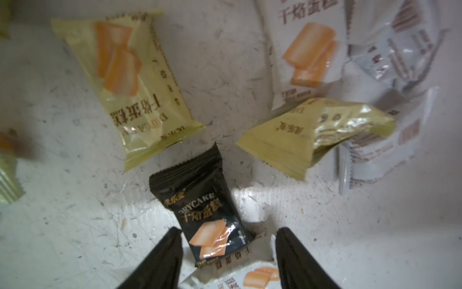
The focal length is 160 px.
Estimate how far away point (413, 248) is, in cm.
17.2
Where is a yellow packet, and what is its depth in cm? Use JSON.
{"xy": [291, 141], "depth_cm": 8.1}
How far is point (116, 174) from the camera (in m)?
0.110
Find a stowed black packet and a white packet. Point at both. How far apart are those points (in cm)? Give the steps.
Stowed black packet: at (190, 188), depth ≈ 10.5 cm
White packet: at (305, 26), depth ≈ 8.8 cm
Gap in the image plane ≈ 11.0 cm
Depth gap = 10.5 − 8.8 = 1.7 cm
Distance = √(gap in the image plane² + depth gap²) = √(11.0² + 1.7²) = 11.1 cm
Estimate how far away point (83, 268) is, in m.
0.121
